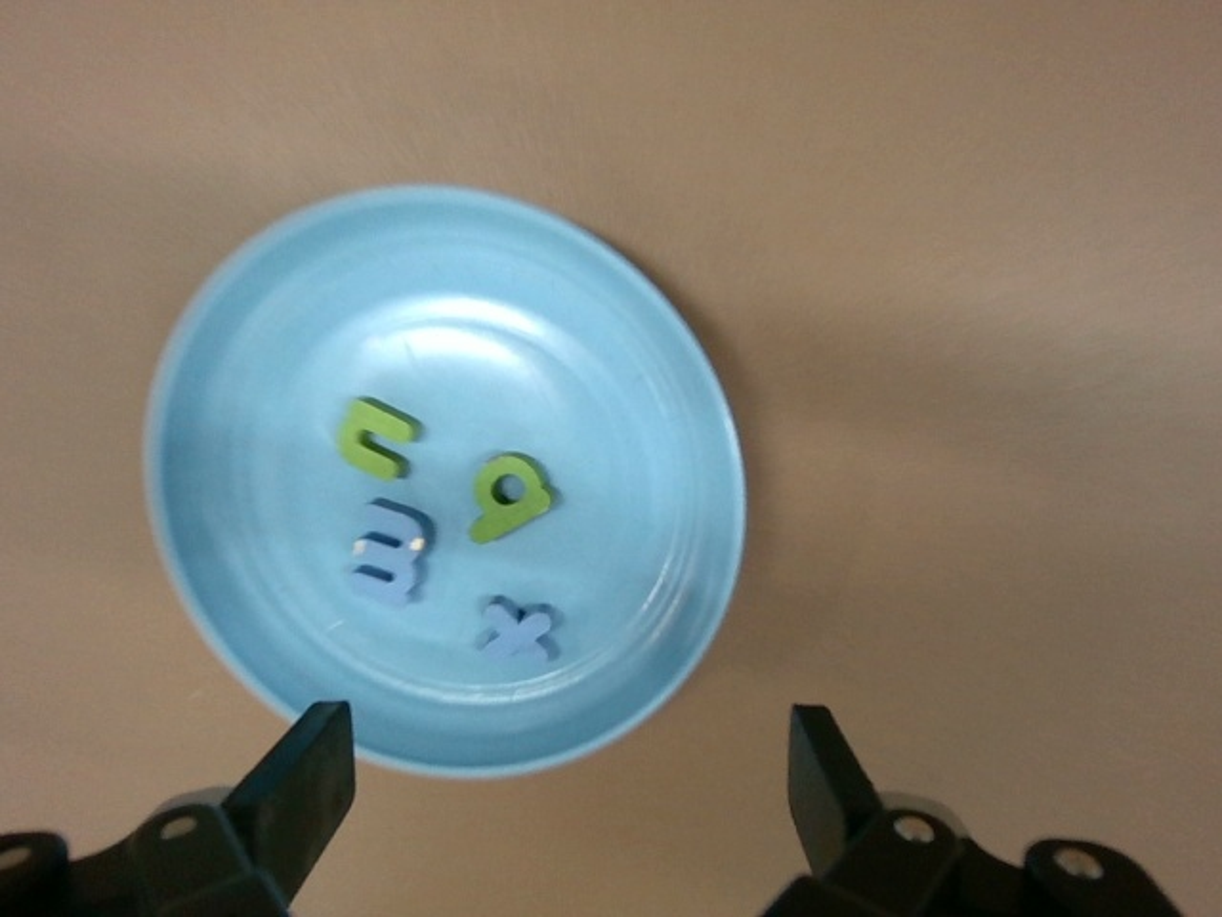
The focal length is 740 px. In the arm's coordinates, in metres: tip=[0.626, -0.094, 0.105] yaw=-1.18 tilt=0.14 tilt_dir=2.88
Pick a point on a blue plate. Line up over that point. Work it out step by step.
Blue plate: at (455, 306)
Where the gripper would land: (611, 586)
Error right in the image ≈ -0.049 m
Error up in the image ≈ 0.098 m
Image right, in the arm's axes = (cos(yaw), sin(yaw)) = (cos(-1.18), sin(-1.18)) = (0.381, -0.925)
Image up, in the arm's axes = (-sin(yaw), cos(yaw)) = (0.925, 0.381)
Move = error right · image right + error up · image up = -0.049 · (0.381, -0.925) + 0.098 · (0.925, 0.381) = (0.072, 0.083) m
Target = tip + move = (0.626, -0.094) + (0.072, 0.083) = (0.698, -0.011) m
Distance to move = √(0.072² + 0.083²) = 0.110 m
Already lined up (within 0.02 m)? 0.110 ≥ 0.02, so no
